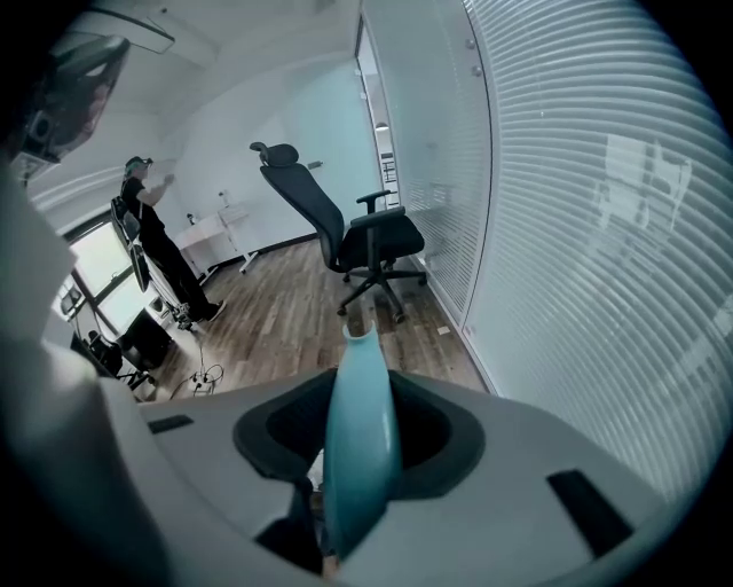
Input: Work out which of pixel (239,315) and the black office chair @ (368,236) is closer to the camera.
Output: In this photo, of pixel (239,315) and the black office chair @ (368,236), the one closer to the camera is the black office chair @ (368,236).
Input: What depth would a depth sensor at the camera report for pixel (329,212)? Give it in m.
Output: Relative to the camera, pixel (329,212) sits at a depth of 0.980m.
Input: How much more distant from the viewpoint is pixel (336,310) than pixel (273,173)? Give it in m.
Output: How much farther pixel (336,310) is than pixel (273,173) from the camera: 0.611m.
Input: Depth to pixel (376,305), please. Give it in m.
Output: By my estimate, pixel (376,305) is 1.223m from the camera.
